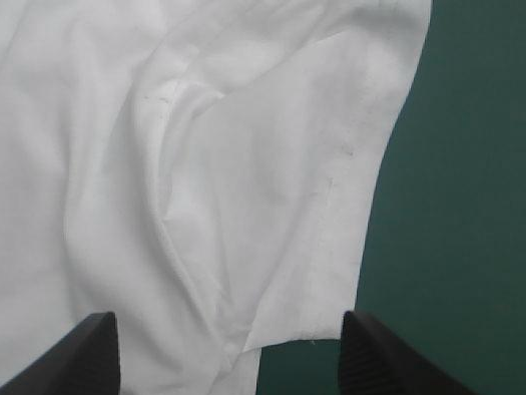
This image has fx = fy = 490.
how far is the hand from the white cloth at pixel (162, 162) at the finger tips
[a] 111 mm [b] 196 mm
a

